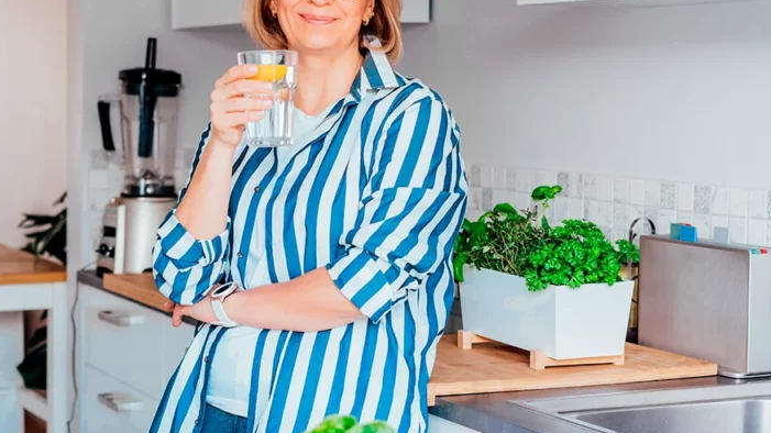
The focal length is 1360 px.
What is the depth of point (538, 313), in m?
2.211
